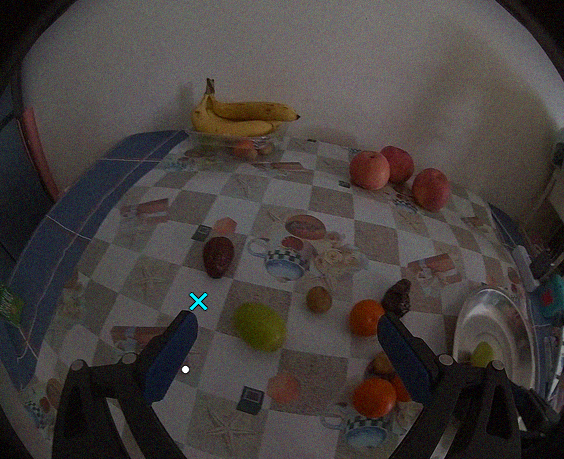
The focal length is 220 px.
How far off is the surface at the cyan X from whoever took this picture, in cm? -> 21.1 cm
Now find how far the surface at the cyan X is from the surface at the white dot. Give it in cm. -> 7.4 cm
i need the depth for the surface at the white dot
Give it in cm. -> 16.5 cm
